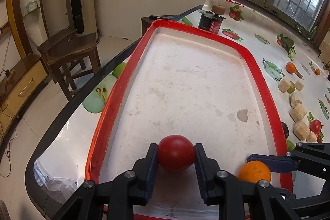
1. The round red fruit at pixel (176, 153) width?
roughly 3.1 cm
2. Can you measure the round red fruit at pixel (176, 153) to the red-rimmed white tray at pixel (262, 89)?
roughly 18.8 cm
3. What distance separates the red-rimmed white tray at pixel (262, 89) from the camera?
roughly 20.2 cm
